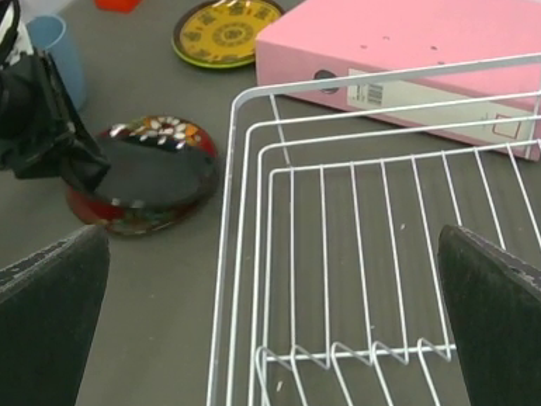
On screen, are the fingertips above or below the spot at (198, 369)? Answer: Above.
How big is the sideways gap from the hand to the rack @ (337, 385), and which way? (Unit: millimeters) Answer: 44 mm to the right.
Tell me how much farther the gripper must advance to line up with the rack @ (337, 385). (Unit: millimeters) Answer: 60 mm.
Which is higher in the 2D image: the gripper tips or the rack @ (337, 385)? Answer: The gripper tips.
